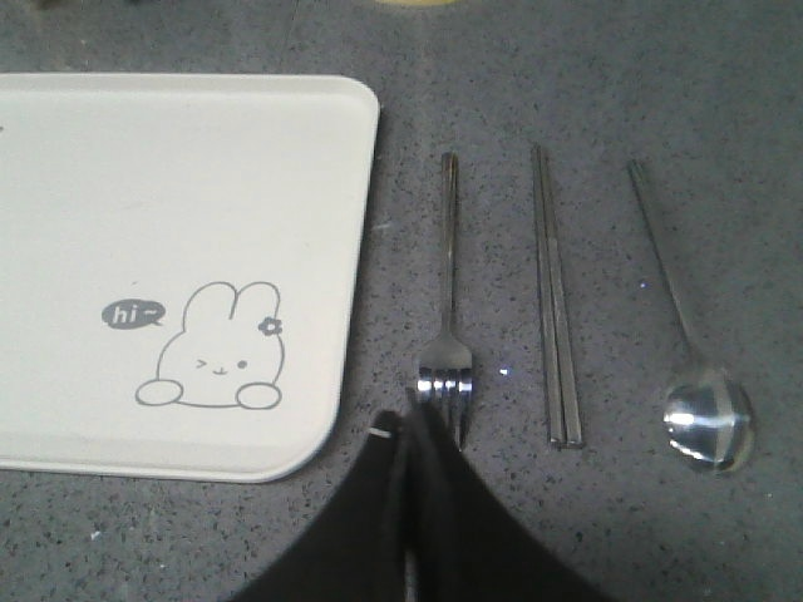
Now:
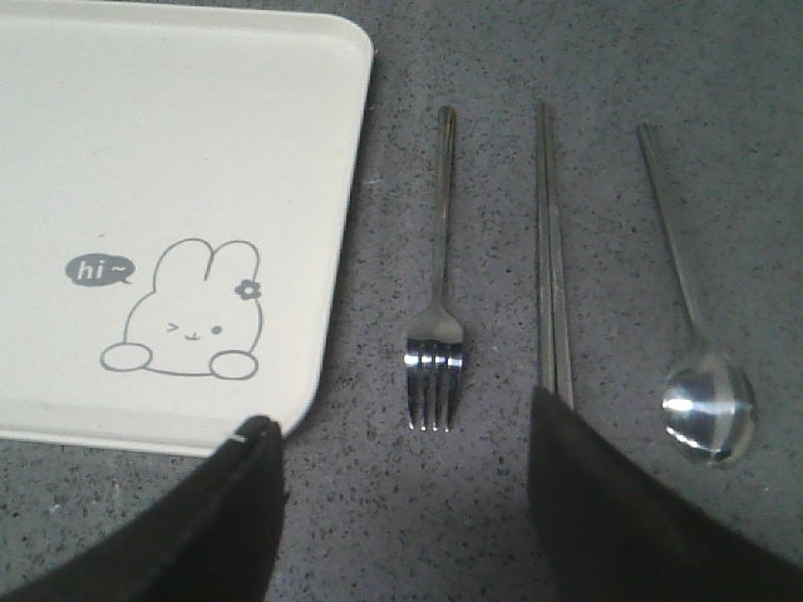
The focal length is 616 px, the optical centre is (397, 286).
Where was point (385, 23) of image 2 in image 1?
[389, 81]
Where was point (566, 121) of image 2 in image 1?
[560, 160]
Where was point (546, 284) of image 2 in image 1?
[548, 310]
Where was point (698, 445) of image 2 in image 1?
[701, 456]
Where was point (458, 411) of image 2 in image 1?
[470, 432]
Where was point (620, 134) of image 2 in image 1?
[612, 171]
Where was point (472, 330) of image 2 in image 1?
[480, 355]
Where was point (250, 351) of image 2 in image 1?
[273, 383]
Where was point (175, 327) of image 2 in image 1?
[203, 364]
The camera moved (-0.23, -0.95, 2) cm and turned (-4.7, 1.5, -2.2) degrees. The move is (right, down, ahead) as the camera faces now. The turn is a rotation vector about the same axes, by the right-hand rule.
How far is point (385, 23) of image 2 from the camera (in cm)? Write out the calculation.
Same point in image 1: (389, 81)
Lens distortion: small
Without the rotation = (389, 81) rotated by (4.7, -1.5, 2.2) degrees = (381, 23)
Parallax in x = 381 - 385 = -4 px, too small to triangulate
Estimated depth: about 38.5 cm
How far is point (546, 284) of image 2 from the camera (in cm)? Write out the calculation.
Same point in image 1: (548, 310)
Lens distortion: small
Without the rotation = (548, 310) rotated by (4.7, -1.5, 2.2) degrees = (531, 265)
Parallax in y = 265 - 284 = -19 px
Pixels from centre = 265 - 286 = -21 px
Depth = (focal length * move down - pixels from centre * move ahead) / parallax = (616 * (-0.95) - (-21) * 2) / (-19) = (-585.2 - (-42)) / (-19) = -543.2 / (-19) = 28.6 cm
